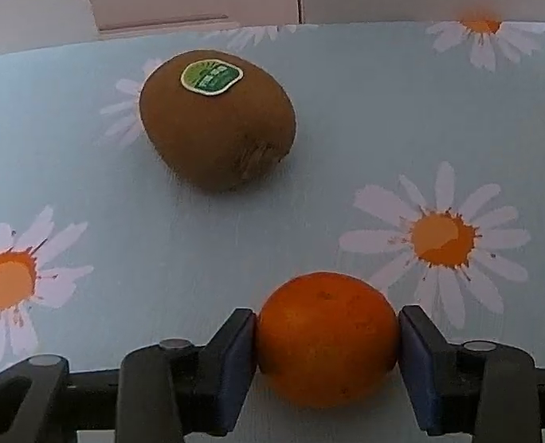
distance from the daisy-print tablecloth near [536, 146] to the kiwi near [218, 120]: 124mm
the daisy-print tablecloth near [536, 146] depth estimate: 217mm
the small mandarin near [327, 340] camera distance: 133mm
range to the kiwi near [218, 120]: 193mm
the point at [525, 37] vs the point at [17, 267] nearer camera: The point at [17, 267]
the point at [480, 117] depth value: 228mm
